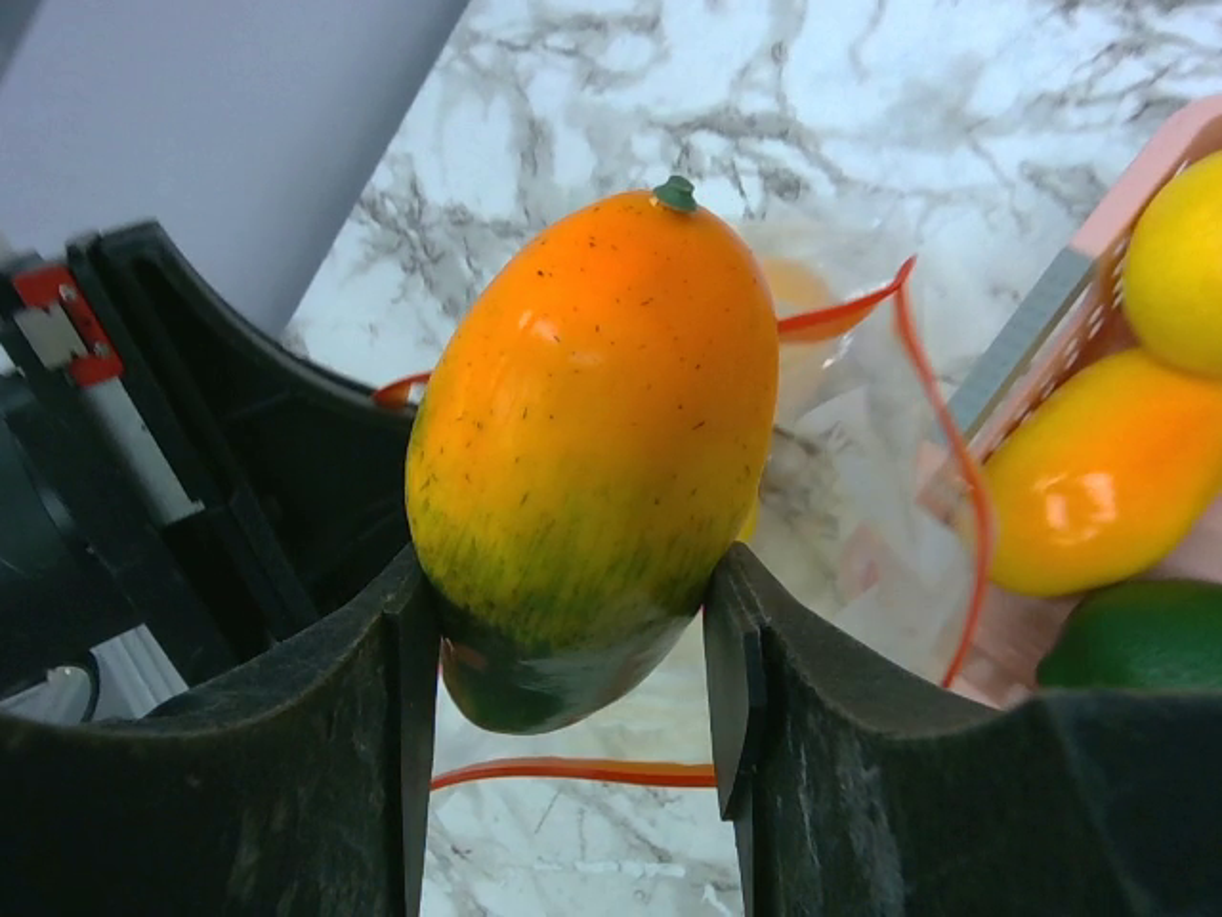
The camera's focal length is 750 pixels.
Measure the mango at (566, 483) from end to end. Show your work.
Physical size ≈ 8.9 cm
Opposite edges: (443, 653), (742, 243)
Apparent size = sqrt((742 - 443)^2 + (653 - 243)^2) = 507 px
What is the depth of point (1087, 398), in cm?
26.3
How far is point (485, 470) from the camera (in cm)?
11.0
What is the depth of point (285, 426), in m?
0.163
